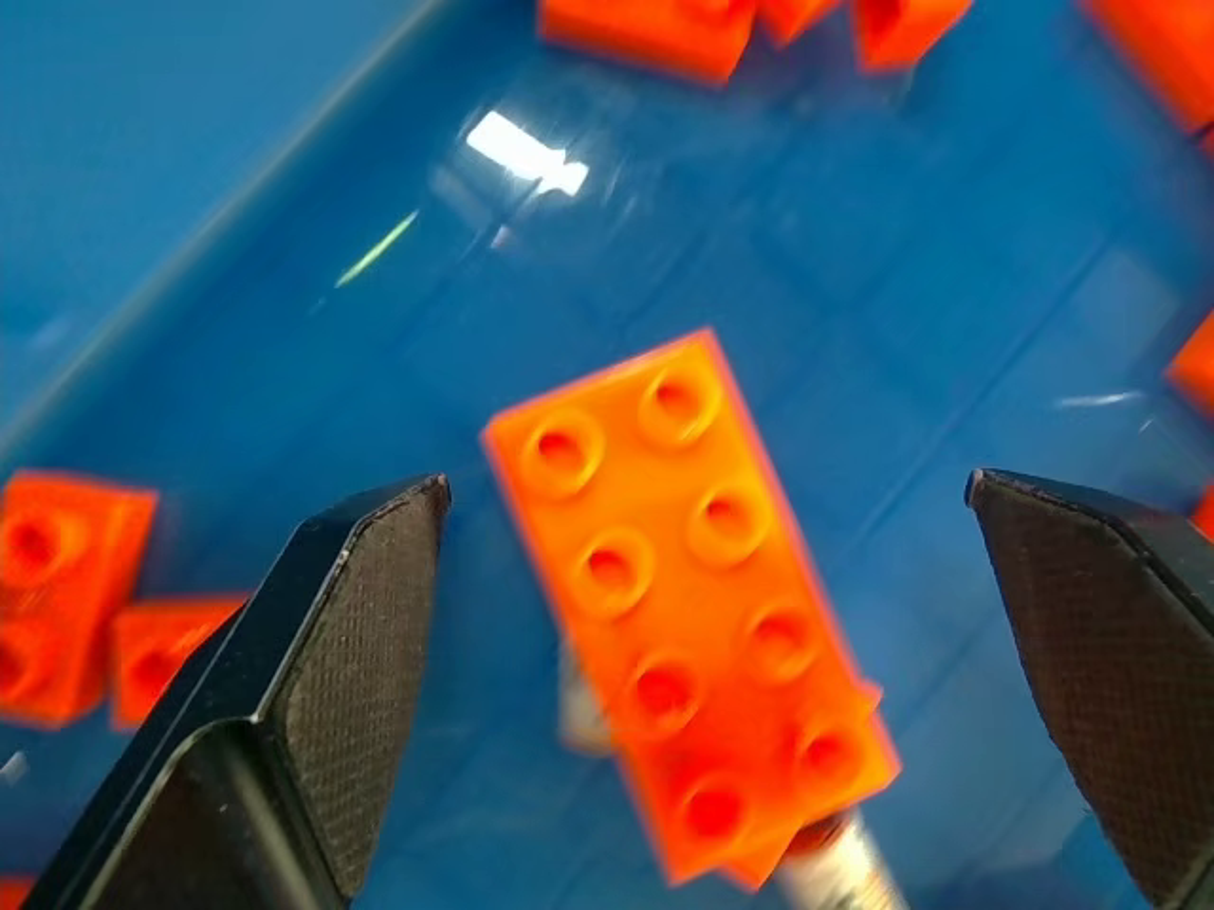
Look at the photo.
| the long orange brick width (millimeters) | 30 |
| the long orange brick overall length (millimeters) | 60 |
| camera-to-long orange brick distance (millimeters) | 87 |
